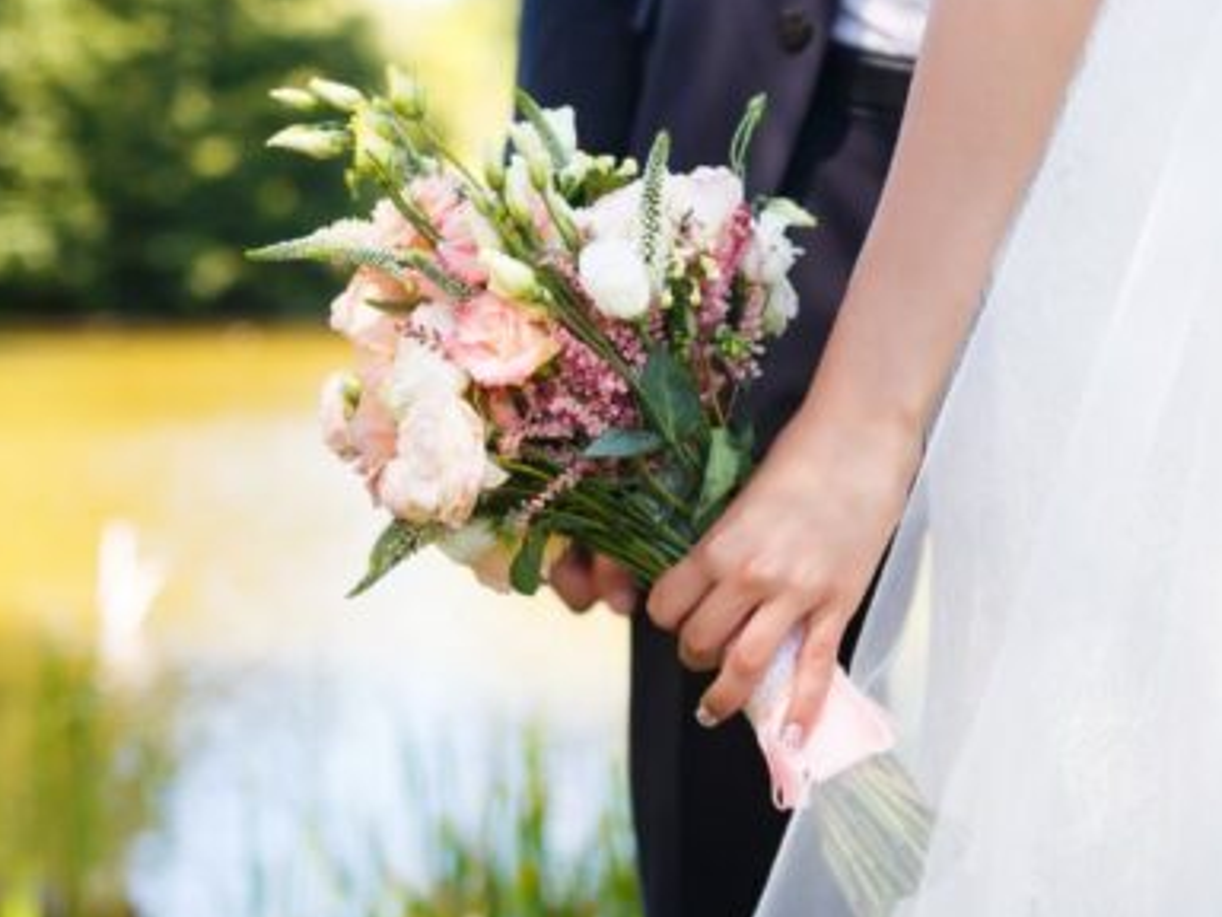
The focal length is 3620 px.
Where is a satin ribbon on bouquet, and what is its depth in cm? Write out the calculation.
Position in the image: (825, 737)
Endpoints: (765, 673), (848, 768)
Apparent size = √((848 − 765)² + (768 − 673)²) = 126 px
Real size ≈ 5.2 cm
Distance from the camera = focal length × real size ÷ apparent size = 3620 × 5.2 ÷ 126 = 149.4 cm
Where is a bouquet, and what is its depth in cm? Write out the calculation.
Position in the image: (574, 380)
Endpoints: (326, 81), (911, 877)
Apparent size = √((911 − 326)² + (877 − 81)²) = 988 px
Real size ≈ 42.0 cm
Distance from the camera = focal length × real size ÷ apparent size = 3620 × 42.0 ÷ 988 = 153.9 cm
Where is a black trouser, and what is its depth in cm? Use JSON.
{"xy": [669, 749], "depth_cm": 178.7}
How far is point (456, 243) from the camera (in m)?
1.55
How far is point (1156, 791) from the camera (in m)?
1.43
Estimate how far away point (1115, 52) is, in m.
1.51
